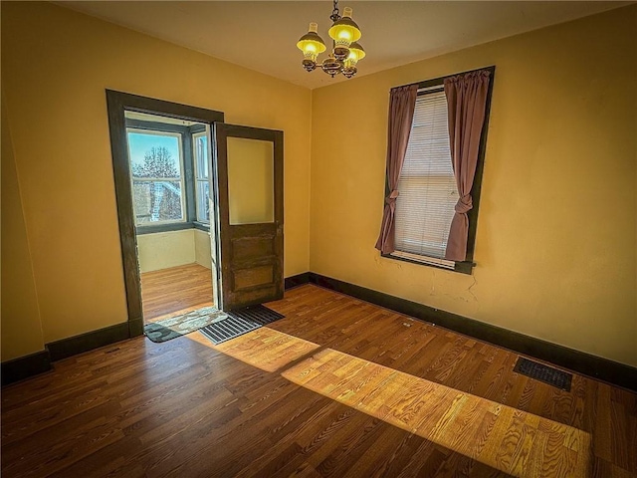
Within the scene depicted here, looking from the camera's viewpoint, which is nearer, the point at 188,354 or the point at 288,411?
the point at 288,411

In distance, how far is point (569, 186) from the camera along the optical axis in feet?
7.80

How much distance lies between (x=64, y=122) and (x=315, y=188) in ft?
8.95

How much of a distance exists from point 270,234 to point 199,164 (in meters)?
2.35

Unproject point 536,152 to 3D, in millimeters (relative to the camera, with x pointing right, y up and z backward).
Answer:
(1803, 711, -2494)

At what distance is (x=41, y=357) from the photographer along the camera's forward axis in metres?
2.31

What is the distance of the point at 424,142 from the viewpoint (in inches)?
122

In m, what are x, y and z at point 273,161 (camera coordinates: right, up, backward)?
(-0.54, 0.92, -3.62)

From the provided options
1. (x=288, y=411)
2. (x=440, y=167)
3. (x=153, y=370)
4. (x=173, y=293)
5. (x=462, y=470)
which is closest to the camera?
(x=462, y=470)

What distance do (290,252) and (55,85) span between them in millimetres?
2864

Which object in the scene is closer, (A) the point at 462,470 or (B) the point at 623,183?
(A) the point at 462,470

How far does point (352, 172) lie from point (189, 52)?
83.5 inches

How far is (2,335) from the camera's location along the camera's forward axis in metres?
2.15

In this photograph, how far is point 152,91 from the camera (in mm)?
2734

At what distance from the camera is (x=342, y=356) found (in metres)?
2.63

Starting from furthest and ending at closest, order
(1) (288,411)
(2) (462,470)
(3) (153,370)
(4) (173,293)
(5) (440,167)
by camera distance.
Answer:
(4) (173,293), (5) (440,167), (3) (153,370), (1) (288,411), (2) (462,470)

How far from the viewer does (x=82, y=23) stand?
2.32 metres

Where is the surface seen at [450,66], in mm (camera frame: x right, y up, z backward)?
(1251, 1639, -2867)

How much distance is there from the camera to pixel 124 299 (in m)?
2.81

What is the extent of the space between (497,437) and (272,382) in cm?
150

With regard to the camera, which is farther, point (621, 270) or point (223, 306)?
point (223, 306)

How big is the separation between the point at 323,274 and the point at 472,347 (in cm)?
210

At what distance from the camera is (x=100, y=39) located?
241 centimetres
